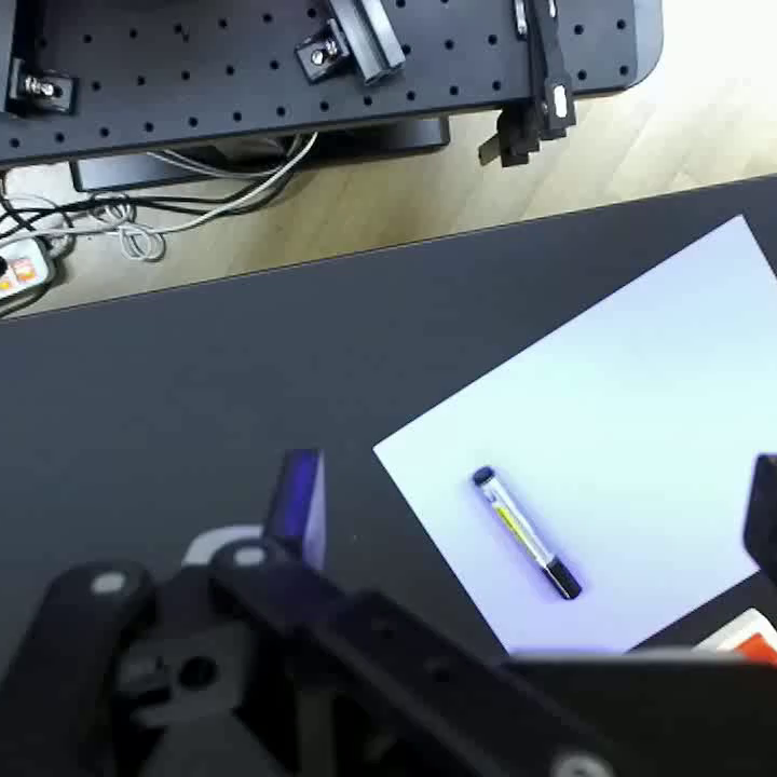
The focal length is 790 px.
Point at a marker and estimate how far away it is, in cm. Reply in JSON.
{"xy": [496, 494], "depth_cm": 59.7}
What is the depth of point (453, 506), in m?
0.617
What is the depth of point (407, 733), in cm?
7.9
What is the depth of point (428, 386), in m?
0.598
